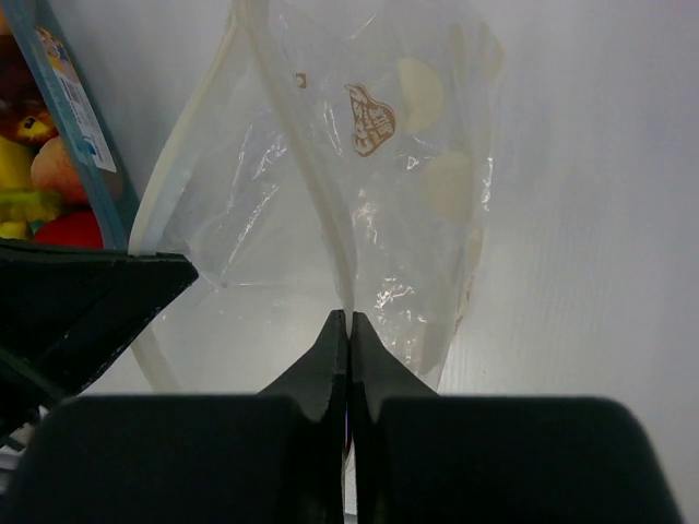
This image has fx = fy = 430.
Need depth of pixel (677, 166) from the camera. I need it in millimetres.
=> Depth: 313 millimetres.
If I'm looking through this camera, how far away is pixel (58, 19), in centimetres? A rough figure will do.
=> Roughly 39 centimetres.
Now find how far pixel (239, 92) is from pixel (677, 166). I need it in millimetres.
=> About 350 millimetres, straight-line.
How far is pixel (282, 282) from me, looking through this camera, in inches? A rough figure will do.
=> Maybe 15 inches.
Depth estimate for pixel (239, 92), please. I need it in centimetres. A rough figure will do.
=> 37 centimetres or so.
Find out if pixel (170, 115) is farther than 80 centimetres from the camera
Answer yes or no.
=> No.
